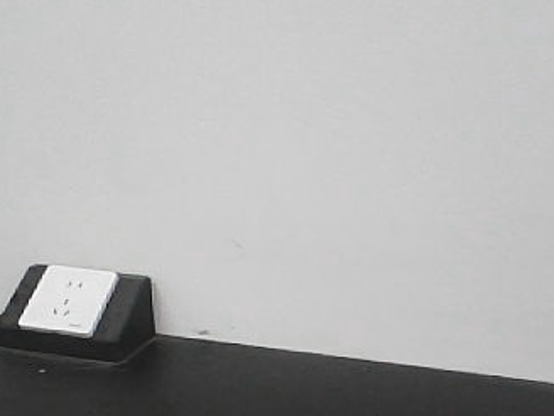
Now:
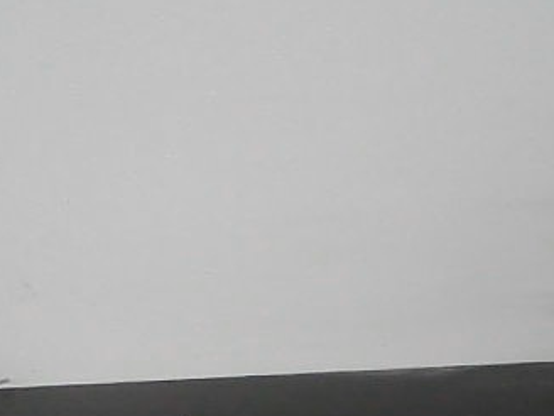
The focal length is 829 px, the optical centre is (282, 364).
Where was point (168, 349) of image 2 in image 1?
[366, 327]
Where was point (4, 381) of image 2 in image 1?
[203, 332]
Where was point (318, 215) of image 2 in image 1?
[553, 214]
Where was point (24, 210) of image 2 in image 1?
[246, 170]
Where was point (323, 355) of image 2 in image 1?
[529, 360]
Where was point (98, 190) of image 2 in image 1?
[322, 159]
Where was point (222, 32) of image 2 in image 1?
[483, 5]
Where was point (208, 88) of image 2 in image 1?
[457, 65]
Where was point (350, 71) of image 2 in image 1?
out of view
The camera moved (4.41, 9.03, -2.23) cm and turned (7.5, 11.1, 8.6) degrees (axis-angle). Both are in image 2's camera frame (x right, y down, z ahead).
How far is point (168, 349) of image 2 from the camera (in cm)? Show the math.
Same point in image 1: (366, 327)
Lens distortion: small
Corrected for the turn = (366, 327) rotated by (-7.5, -11.1, -8.6) degrees = (207, 436)
Shift in y = 436 − 349 = 87 px
Pixels from centre = 436 − 364 = 72 px
Depth = (focal length × move down − pixels from centre × move ahead) ÷ shift = (829 × 9.03 − 72 × (-2.23)) ÷ 87 = (7485.87 − (-160.56)) ÷ 87 = 7646.43 ÷ 87 = 87.9 cm
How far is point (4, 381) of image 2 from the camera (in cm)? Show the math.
Same point in image 1: (203, 332)
Lens distortion: small
Corrected for the turn = (203, 332) rotated by (-7.5, -11.1, -8.6) degrees = (40, 467)
Shift in y = 467 − 381 = 86 px
Pixels from centre = 467 − 364 = 103 px
Depth = (focal length × move down − pixels from centre × move ahead) ÷ shift = (829 × 9.03 − 103 × (-2.23)) ÷ 86 = (7485.87 − (-229.69)) ÷ 86 = 7715.56 ÷ 86 = 89.7 cm
